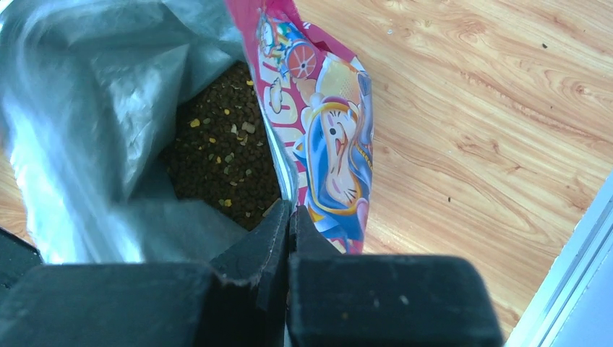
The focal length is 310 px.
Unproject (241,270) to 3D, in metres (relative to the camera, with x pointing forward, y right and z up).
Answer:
(0.074, -0.015, -0.024)

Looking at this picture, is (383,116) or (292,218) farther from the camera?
(383,116)

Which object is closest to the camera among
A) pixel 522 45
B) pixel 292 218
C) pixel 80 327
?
pixel 80 327

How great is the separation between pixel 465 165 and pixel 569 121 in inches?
5.52

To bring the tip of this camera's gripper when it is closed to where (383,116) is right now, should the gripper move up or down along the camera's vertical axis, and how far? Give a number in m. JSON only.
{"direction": "up", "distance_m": 0.092}

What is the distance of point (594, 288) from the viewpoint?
41.9cm

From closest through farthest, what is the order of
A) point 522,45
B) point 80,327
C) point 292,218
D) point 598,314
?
point 80,327 → point 292,218 → point 522,45 → point 598,314

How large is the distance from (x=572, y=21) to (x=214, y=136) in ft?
1.581

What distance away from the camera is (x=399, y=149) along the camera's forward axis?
16.26 inches

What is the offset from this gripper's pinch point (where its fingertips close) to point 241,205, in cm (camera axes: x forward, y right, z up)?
(25.8, -7.6, -2.7)

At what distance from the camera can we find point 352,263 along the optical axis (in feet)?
0.112

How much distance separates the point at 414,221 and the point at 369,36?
0.254 meters

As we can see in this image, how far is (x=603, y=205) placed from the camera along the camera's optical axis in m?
0.395

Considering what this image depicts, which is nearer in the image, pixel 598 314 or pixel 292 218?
pixel 292 218

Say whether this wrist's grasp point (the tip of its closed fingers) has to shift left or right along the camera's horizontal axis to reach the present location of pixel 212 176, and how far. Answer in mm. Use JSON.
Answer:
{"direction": "left", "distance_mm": 114}

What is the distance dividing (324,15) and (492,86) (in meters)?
0.240

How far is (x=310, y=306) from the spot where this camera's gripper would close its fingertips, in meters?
0.119

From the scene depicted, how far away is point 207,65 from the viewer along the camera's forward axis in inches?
15.71

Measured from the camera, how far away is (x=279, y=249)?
0.302 feet

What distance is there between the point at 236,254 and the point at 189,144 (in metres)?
0.363

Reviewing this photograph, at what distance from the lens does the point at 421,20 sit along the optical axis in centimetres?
40.5

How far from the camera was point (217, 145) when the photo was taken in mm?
414

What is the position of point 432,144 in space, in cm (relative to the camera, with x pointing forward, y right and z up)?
(40.9, 17.1, 3.5)

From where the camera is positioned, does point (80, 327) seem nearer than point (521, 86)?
Yes

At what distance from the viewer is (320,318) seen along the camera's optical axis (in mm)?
30

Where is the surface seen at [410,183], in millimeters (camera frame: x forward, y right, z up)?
(413, 143, -15)

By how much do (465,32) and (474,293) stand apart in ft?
1.510
